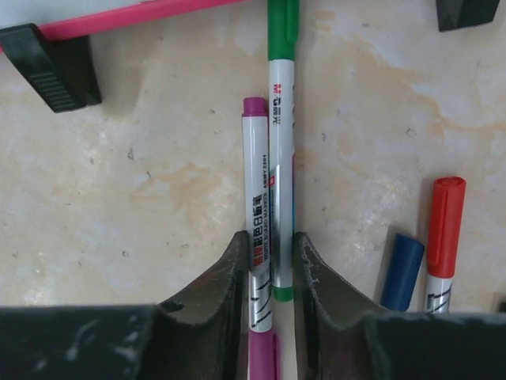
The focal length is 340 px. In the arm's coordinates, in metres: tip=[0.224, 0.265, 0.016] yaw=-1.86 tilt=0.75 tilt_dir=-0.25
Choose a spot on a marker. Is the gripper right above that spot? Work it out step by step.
Marker: pixel (447, 186)
Spot straight below the gripper: (275, 239)
Offset right in the image ≈ 0.070 m
Offset up in the image ≈ 0.024 m
Image right, in the arm's axes = (cos(yaw), sin(yaw)) = (cos(-1.86), sin(-1.86)) = (-0.285, -0.958)
Image up, in the arm's axes = (-sin(yaw), cos(yaw)) = (0.958, -0.285)
Move = offset right × image right + offset up × image up = 0.070 × (-0.285, -0.958) + 0.024 × (0.958, -0.285) = (0.003, -0.074) m
Goal = tip + move = (0.224, 0.265) + (0.003, -0.074) = (0.227, 0.191) m
Length of the move = √(0.003² + (-0.074)²) = 0.074 m
Lined up (within 0.02 m)? 0.074 ≥ 0.02, so no
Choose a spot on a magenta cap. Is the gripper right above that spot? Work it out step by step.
Magenta cap: pixel (254, 103)
Spot straight below the gripper: (275, 239)
Offset right in the image ≈ -0.007 m
Offset up in the image ≈ 0.056 m
Image right, in the arm's axes = (cos(yaw), sin(yaw)) = (cos(-1.86), sin(-1.86)) = (-0.285, -0.958)
Image up, in the arm's axes = (-sin(yaw), cos(yaw)) = (0.958, -0.285)
Move = offset right × image right + offset up × image up = -0.007 × (-0.285, -0.958) + 0.056 × (0.958, -0.285) = (0.056, -0.009) m
Goal = tip + move = (0.224, 0.265) + (0.056, -0.009) = (0.280, 0.256) m
Length of the move = √(0.056² + (-0.009)²) = 0.057 m
Lined up (within 0.02 m)? 0.057 ≥ 0.02, so no
